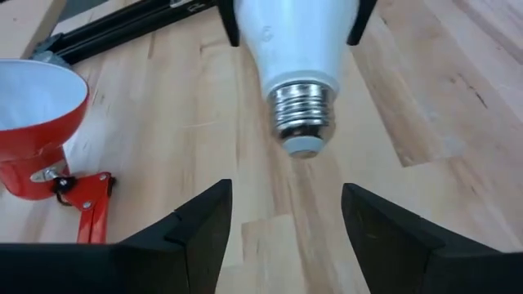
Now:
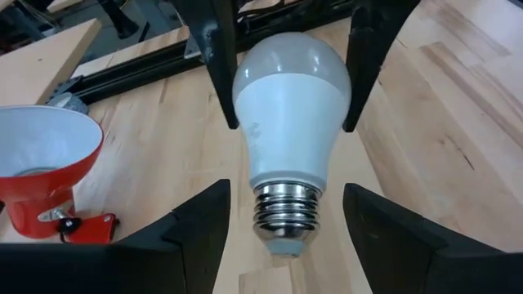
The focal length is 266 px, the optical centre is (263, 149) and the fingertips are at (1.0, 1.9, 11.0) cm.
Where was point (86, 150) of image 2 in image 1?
[72, 104]
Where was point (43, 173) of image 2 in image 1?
[27, 127]
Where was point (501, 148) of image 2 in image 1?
[516, 83]
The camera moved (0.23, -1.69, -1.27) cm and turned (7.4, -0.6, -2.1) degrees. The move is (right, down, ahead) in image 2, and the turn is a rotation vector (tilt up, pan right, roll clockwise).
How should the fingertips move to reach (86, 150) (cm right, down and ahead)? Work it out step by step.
In image 1: (72, 104)
Lens distortion: small, but there's too little parallax to triangulate reliably
Depth ≈ 27.0 cm
Right of the camera ≈ -18.3 cm
Down from the camera ≈ 0.1 cm
From the fingertips = (right, down, depth) - fingertips = (-18.3, 0.1, 27.0) - (1.0, 1.9, 11.0) = (-19.3, -1.8, 16.0) cm
Is that point where the fingertips would close? no
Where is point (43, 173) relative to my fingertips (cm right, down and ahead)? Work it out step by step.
In image 1: (27, 127)
Lens distortion: small
With the camera's turn undone = (27, 127) rotated by (-7.4, 0.6, 2.1) degrees = (33, 153)
Disparity in y = 153 - 173 = -20 px
Pixels from centre = 153 - 149 = 4 px
Depth = (focal length · move down - pixels from centre · move ahead) / disparity = (266 · (-1.69) - 4 · (-1.27)) / (-20) = (-449.54 - (-5.08)) / (-20) = -444.46 / (-20) = 22.2 cm
Right of the camera ≈ -18.7 cm
Down from the camera ≈ 2.0 cm
From the fingertips = (right, down, depth) - fingertips = (-18.7, 2.0, 22.2) - (1.0, 1.9, 11.0) = (-19.7, 0.1, 11.2) cm
Is that point where the fingertips would close? no
